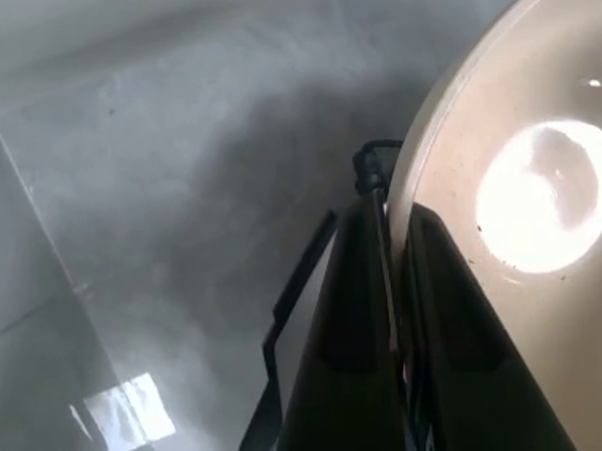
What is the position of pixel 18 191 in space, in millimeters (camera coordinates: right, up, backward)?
(-349, 42, -684)

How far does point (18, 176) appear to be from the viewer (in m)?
0.689

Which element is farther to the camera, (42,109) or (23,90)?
(42,109)

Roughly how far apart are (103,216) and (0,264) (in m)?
0.133

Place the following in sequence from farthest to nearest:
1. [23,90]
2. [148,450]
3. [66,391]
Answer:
[148,450] → [66,391] → [23,90]

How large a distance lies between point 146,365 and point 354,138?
422 millimetres

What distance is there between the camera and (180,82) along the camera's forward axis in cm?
67.4

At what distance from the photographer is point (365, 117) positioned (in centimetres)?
69.0

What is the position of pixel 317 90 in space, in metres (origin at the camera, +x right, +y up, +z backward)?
(0.024, 0.175, -0.682)

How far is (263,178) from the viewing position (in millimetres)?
699

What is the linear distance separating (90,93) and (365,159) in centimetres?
37.7

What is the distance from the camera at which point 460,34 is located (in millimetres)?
676

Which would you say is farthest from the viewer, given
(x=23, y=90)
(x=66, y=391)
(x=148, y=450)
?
(x=148, y=450)

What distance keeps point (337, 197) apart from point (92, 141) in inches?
12.53

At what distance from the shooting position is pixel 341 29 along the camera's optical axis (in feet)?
2.199

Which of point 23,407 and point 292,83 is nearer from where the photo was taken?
point 23,407

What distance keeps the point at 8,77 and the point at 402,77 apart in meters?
0.446

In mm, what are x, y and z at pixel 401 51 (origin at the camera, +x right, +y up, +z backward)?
(132, 227, -677)

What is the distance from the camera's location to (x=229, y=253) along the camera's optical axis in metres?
0.714

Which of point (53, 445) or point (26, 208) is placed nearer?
point (53, 445)

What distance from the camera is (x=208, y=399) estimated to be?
762 millimetres

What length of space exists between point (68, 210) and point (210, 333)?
9.59 inches

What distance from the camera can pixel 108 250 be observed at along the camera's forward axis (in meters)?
0.706
